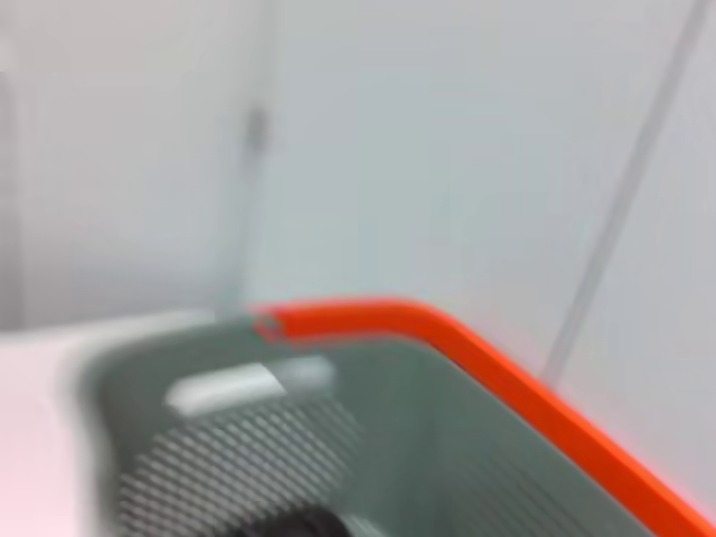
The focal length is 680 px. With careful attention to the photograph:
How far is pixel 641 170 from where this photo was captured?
1.146 ft

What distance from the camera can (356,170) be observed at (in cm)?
54.1

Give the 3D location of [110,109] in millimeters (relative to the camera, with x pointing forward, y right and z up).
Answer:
(653, -243, 155)

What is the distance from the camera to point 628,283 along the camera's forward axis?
364mm

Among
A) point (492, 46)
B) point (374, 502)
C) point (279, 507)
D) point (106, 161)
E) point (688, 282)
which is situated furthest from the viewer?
point (106, 161)

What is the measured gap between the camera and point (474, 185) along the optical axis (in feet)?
1.444

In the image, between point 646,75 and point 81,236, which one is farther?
point 81,236

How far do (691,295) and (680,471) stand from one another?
0.306 feet

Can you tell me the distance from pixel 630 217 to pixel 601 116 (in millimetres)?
56

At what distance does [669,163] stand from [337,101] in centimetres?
28.7

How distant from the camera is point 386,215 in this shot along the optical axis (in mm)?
518

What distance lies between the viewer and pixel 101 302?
0.748 m

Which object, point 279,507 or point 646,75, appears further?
point 279,507

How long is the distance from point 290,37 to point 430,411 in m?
0.342

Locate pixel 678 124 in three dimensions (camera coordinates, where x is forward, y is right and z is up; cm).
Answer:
(33.1, 15.2, 7.1)

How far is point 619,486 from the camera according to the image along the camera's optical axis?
37.1cm

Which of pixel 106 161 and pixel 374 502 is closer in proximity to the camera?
pixel 374 502

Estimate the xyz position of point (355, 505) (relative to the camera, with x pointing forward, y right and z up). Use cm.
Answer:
(52.5, -0.7, -18.0)

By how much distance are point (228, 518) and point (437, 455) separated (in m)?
0.150

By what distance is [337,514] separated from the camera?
1.716 ft

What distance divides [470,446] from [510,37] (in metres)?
0.259

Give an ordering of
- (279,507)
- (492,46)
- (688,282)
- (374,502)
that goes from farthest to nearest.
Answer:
1. (374,502)
2. (279,507)
3. (492,46)
4. (688,282)

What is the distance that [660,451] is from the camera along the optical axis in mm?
362
